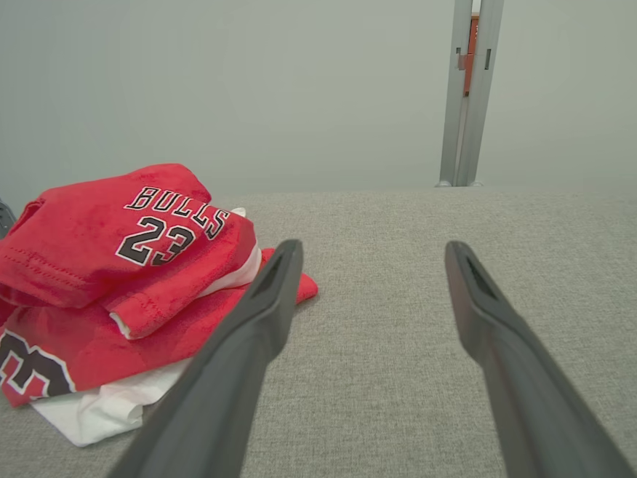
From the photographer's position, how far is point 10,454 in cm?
21.1

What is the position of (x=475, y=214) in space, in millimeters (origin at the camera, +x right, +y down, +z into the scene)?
(167, -26, 359)

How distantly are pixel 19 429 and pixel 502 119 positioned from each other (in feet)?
2.507

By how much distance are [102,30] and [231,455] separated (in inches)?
31.32

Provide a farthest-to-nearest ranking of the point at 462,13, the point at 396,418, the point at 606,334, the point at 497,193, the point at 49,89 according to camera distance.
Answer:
the point at 49,89 > the point at 462,13 > the point at 497,193 > the point at 606,334 > the point at 396,418

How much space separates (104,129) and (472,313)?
844 millimetres

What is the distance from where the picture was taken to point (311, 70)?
0.647 metres

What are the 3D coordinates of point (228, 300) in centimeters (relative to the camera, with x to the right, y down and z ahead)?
(-5.9, 4.2, 25.0)

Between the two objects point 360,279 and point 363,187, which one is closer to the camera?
point 360,279

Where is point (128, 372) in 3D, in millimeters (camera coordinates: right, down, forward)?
(-110, 78, 221)

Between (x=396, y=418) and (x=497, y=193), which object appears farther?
(x=497, y=193)

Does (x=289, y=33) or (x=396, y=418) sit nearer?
(x=396, y=418)

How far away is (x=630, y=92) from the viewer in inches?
23.11

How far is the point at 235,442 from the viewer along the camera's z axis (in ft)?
0.223

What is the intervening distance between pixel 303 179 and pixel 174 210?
535 mm

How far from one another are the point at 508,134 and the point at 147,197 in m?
0.665

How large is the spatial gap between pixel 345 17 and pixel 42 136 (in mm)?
649

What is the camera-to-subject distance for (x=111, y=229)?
0.741 feet

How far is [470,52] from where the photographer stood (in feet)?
1.956

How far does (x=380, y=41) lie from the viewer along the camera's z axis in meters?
0.607

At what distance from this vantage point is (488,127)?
2.158ft

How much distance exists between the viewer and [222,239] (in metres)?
0.254

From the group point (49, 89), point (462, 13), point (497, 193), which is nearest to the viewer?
point (497, 193)
